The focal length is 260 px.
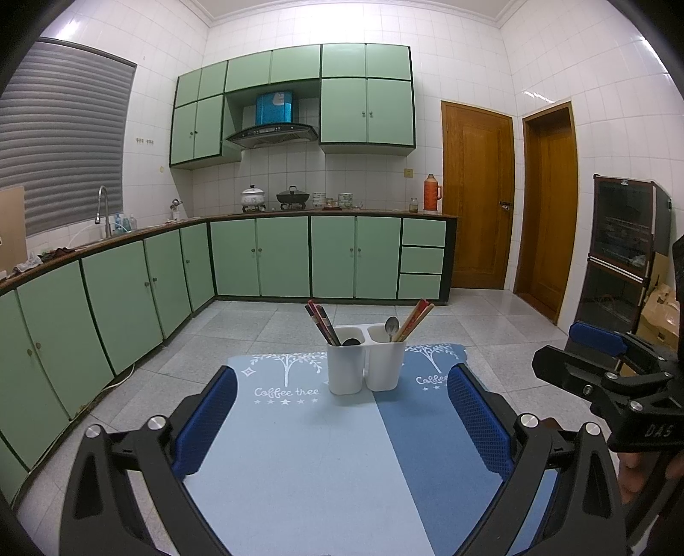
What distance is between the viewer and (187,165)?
2.088 m

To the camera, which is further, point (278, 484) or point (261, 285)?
point (261, 285)

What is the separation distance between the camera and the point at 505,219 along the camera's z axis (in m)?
2.391

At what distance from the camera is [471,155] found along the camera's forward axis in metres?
2.200

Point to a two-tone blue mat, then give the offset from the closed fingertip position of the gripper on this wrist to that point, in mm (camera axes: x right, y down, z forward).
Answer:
[299,461], offset (-65, 226, 206)

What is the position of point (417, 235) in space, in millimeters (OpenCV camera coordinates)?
(601, -442, 2002)

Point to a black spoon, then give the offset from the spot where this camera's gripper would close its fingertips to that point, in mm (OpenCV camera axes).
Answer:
(351, 342), offset (17, 54, 316)

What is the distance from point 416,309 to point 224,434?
0.394 meters

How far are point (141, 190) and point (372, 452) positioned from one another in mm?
2501

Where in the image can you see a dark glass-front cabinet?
(624, 243)

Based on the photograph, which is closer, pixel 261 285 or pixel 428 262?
pixel 428 262

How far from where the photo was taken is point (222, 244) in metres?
2.125

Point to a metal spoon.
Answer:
(391, 327)

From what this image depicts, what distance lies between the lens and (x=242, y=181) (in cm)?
243.1

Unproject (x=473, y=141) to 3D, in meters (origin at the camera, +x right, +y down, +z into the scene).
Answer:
(1.360, -1.543, 2.145)

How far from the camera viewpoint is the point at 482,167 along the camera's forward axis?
87.72 inches

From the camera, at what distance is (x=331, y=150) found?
2121 mm

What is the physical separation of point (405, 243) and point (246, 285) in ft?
4.653

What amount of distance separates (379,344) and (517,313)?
2220 millimetres

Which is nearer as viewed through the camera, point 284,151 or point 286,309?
point 286,309

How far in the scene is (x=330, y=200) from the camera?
6.969ft

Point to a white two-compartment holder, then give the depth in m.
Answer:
(366, 364), 0.487 m
